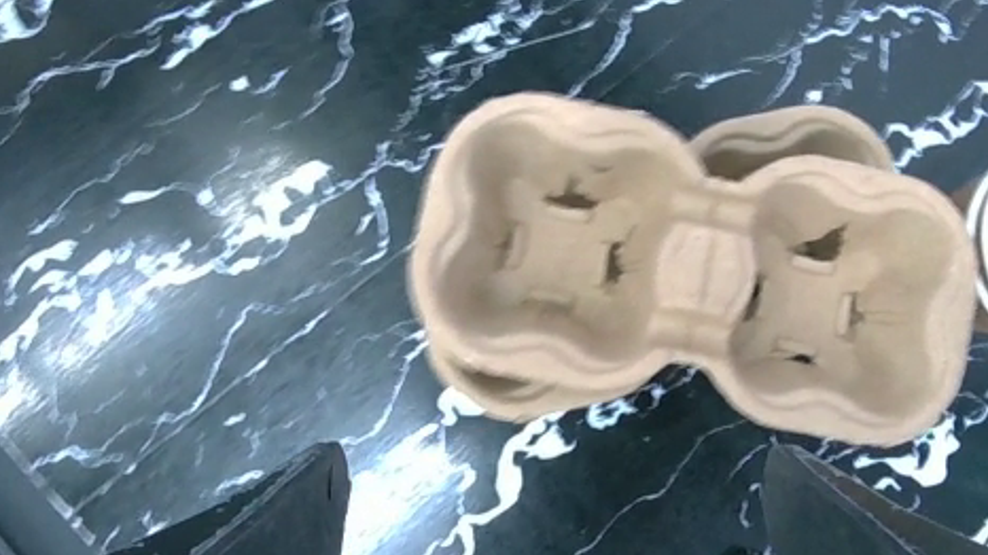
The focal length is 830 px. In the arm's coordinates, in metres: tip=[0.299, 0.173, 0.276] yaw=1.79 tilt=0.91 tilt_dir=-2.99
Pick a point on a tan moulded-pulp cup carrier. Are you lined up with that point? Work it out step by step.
Tan moulded-pulp cup carrier: at (581, 259)
Spot straight below the gripper: (516, 418)
Offset right in the image ≈ 0.027 m
Offset up in the image ≈ 0.067 m
Image right, in the arm's axes = (cos(yaw), sin(yaw)) = (cos(1.79), sin(1.79)) = (-0.217, 0.976)
Image up, in the arm's axes = (-sin(yaw), cos(yaw)) = (-0.976, -0.217)
Move = offset right × image right + offset up × image up = 0.027 × (-0.217, 0.976) + 0.067 × (-0.976, -0.217) = (-0.071, 0.012) m
Goal = tip + move = (0.299, 0.173) + (-0.071, 0.012) = (0.228, 0.185) m
Length of the move = √((-0.071)² + 0.012²) = 0.072 m
Lined up (within 0.02 m)? 0.072 ≥ 0.02, so no
